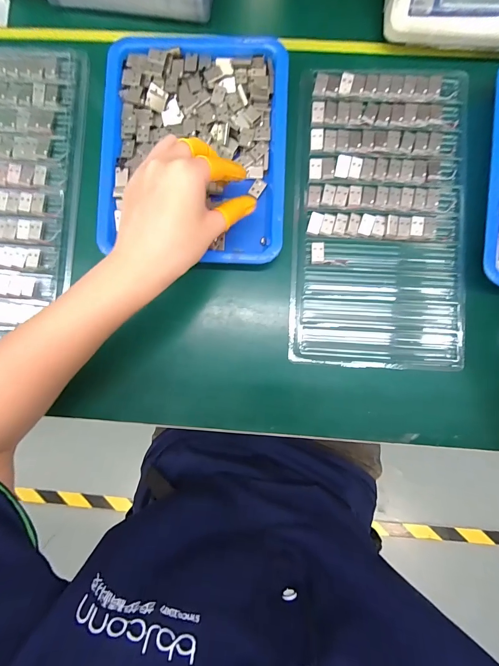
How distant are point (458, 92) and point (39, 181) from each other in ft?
1.404

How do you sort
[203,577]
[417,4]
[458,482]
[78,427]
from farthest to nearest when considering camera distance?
[458,482], [78,427], [417,4], [203,577]

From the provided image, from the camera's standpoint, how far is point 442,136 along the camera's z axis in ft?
1.012

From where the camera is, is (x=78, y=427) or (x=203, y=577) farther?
(x=78, y=427)

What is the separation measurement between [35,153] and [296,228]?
27.3cm

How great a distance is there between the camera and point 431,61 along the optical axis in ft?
1.044

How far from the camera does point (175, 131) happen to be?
30.9 centimetres

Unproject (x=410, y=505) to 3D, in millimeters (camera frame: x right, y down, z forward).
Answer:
(523, 557, 1022)

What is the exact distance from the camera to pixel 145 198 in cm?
22.3

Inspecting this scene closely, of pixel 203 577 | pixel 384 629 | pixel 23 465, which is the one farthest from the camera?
pixel 23 465

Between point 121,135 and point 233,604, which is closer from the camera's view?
point 233,604

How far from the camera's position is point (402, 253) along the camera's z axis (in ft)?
1.003

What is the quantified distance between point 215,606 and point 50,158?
41.7 centimetres

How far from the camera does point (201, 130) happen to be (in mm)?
310

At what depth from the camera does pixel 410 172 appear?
307 mm

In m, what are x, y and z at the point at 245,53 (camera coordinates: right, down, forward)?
(-0.004, -0.270, 0.305)

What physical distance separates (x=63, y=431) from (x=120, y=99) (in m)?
0.570

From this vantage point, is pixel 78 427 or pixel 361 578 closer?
pixel 361 578

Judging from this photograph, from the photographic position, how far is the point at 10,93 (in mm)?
320

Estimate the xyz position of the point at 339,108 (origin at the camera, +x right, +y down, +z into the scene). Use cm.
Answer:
(8.9, -22.3, 31.2)

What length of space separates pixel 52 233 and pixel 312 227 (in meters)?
0.260

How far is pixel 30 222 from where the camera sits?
0.316 m

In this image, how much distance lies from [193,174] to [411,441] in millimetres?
301
